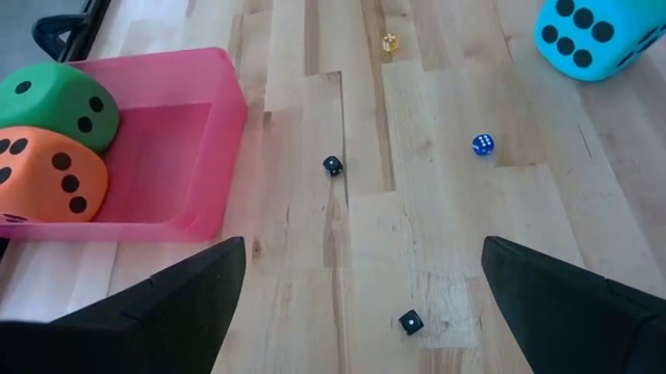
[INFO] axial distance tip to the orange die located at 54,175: 18.7cm.
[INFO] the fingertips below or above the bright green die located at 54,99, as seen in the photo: Below.
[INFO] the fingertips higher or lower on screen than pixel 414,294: Higher.
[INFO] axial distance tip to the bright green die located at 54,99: 23.3cm.
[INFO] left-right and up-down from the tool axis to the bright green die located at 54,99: 28.1cm left and 2.8cm up.
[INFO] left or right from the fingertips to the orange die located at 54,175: Left.
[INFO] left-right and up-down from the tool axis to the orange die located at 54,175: 26.2cm left and 3.3cm down.
